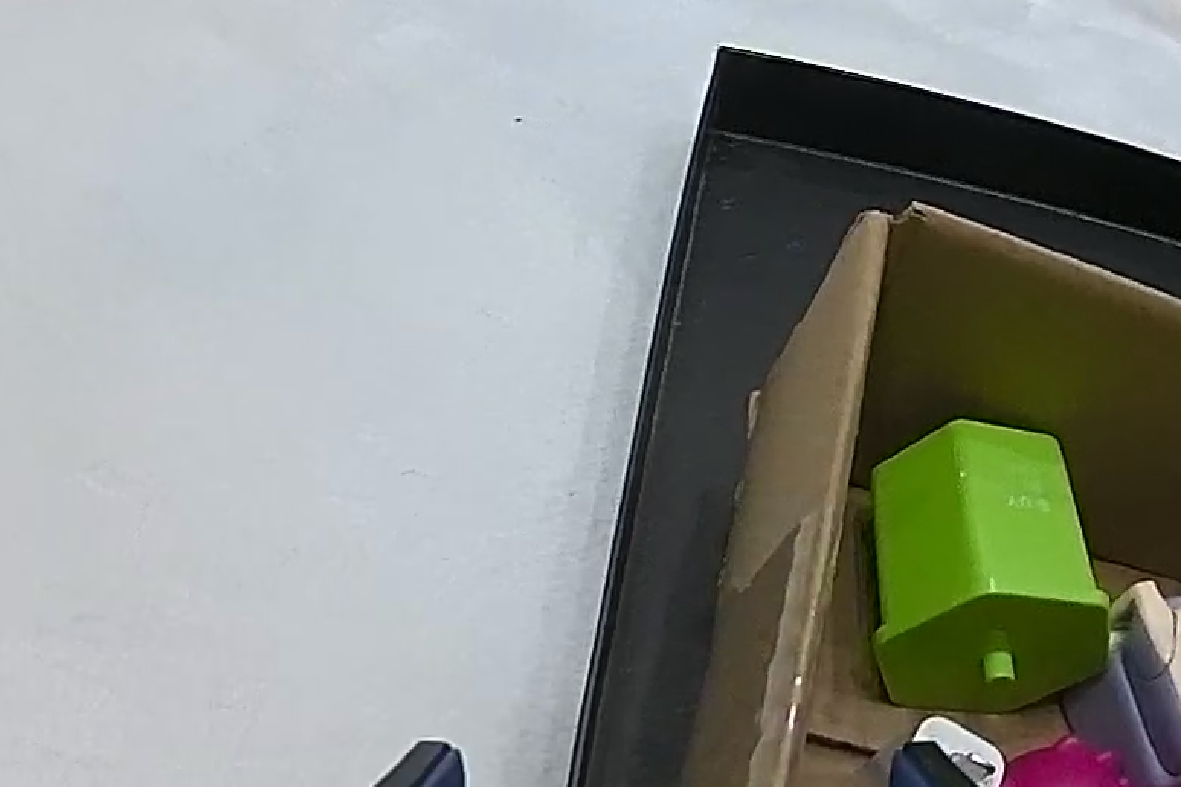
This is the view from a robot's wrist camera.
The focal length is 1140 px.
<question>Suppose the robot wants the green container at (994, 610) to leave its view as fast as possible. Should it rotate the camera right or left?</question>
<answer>left</answer>
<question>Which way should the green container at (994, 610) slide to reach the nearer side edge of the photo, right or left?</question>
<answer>right</answer>
